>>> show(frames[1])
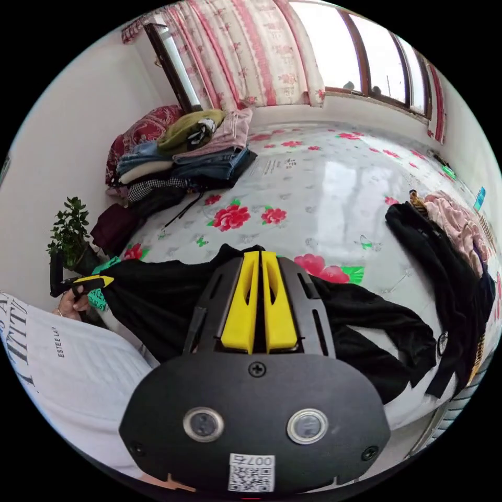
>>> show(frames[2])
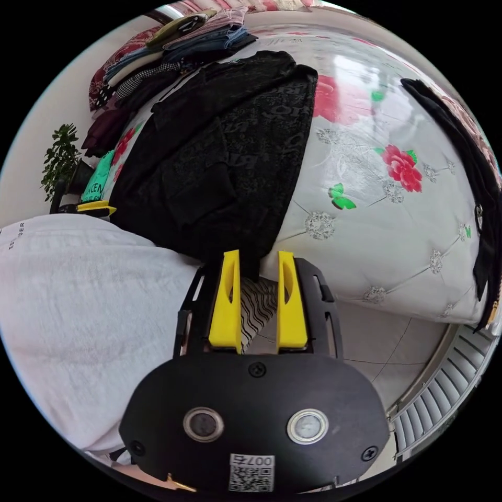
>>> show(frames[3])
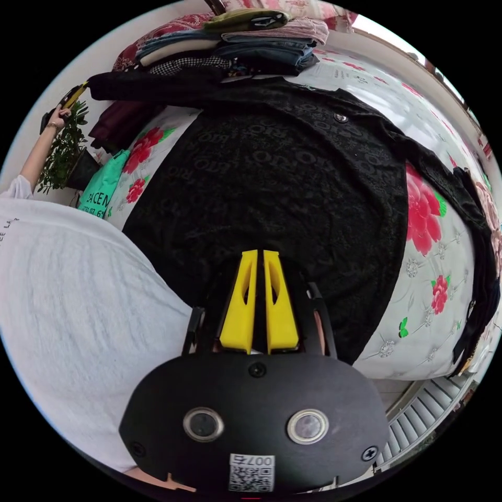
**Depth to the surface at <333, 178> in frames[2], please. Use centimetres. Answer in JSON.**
{"result_cm": 17.4}

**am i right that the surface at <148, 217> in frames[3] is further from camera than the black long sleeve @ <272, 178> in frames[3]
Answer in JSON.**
{"result": true}

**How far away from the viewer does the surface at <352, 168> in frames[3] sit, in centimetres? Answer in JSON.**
{"result_cm": 21.8}

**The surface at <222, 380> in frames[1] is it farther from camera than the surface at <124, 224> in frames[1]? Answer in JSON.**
{"result": false}

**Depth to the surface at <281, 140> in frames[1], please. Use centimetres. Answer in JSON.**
{"result_cm": 101.6}

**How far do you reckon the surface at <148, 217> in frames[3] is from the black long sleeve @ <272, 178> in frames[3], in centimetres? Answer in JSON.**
{"result_cm": 29.2}

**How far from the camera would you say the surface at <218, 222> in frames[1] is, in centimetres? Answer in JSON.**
{"result_cm": 59.0}

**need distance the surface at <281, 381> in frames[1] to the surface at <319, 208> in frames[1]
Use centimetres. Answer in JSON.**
{"result_cm": 56.6}

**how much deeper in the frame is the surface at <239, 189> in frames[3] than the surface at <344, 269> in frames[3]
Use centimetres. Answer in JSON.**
{"result_cm": 5.2}

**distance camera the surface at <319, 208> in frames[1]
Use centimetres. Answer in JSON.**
{"result_cm": 50.1}

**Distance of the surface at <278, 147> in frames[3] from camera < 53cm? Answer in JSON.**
{"result": true}

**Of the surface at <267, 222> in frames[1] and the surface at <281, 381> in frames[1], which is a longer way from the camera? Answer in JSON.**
{"result": "surface at <267, 222> in frames[1]"}

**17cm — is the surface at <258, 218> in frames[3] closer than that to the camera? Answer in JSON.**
{"result": false}

